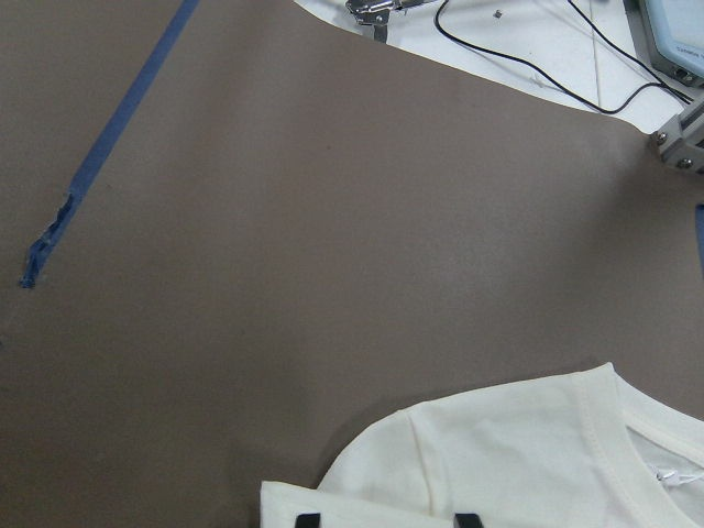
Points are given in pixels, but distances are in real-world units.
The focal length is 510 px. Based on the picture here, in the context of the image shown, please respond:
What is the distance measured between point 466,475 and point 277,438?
93mm

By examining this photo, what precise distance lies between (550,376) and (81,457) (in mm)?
235

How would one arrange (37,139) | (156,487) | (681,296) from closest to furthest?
(156,487) < (37,139) < (681,296)

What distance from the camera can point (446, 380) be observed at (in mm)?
269

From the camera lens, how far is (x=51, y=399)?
22.0 cm

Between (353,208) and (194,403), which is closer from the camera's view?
(194,403)

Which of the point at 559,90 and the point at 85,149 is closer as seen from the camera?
the point at 85,149

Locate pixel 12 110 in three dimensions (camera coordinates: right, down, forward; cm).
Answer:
(-18.8, -8.7, 28.1)

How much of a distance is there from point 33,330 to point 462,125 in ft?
0.947

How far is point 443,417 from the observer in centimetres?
25.8

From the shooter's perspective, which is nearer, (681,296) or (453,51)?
(681,296)

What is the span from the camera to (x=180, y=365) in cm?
23.9

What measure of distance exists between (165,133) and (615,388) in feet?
0.972

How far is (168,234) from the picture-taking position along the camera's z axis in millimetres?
269

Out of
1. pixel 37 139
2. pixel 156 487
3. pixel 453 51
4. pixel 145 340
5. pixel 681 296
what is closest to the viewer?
pixel 156 487

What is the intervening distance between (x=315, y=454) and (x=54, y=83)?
25.6 cm

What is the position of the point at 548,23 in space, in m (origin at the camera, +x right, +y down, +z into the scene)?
(0.248, -0.308, 0.647)

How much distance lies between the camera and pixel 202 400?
23.4cm

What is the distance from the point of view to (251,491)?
22.2 cm

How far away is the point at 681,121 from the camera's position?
1.248 feet

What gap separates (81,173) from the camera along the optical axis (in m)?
0.274

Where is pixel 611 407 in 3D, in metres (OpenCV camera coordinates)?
(0.143, 0.078, 0.283)

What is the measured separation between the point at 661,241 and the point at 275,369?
28.3 centimetres
